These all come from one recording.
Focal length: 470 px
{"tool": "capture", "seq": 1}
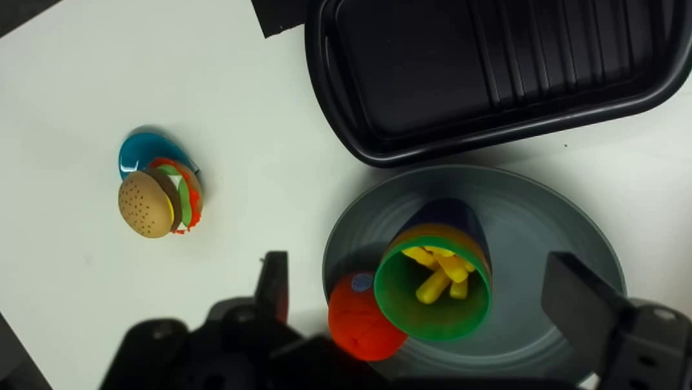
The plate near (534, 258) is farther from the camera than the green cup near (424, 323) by 6.6 centimetres.
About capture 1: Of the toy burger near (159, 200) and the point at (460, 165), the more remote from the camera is the toy burger near (159, 200).
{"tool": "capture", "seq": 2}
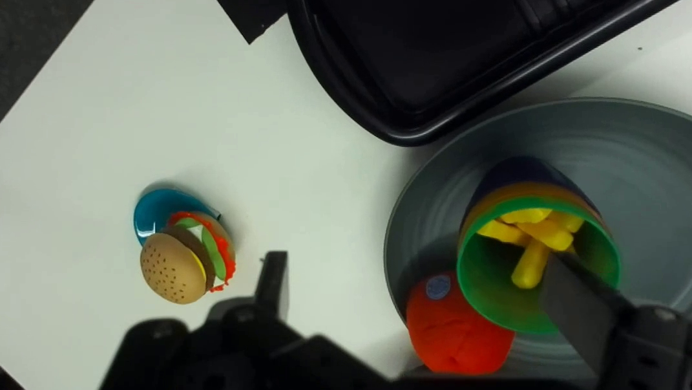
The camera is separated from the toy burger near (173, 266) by 38.7 centimetres.
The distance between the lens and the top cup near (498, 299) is 27.7 centimetres.
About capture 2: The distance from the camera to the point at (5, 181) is 48.9 centimetres.
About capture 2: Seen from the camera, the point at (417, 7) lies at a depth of 32.2 centimetres.
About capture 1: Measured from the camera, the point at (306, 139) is 44.3 centimetres away.
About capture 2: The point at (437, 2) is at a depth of 31.8 centimetres.
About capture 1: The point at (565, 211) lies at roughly 37.5 centimetres from the camera.
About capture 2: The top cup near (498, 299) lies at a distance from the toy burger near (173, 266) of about 25.7 centimetres.
